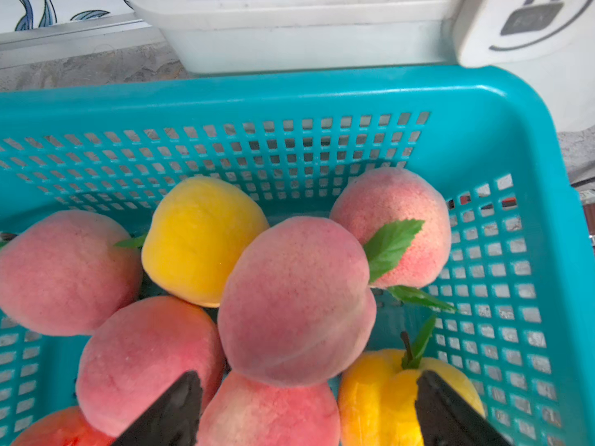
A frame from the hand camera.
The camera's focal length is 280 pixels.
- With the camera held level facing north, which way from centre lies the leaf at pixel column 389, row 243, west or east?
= east
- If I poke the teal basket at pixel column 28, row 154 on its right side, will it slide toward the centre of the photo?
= no
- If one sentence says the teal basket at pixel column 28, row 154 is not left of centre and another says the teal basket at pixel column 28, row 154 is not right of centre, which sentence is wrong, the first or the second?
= the first
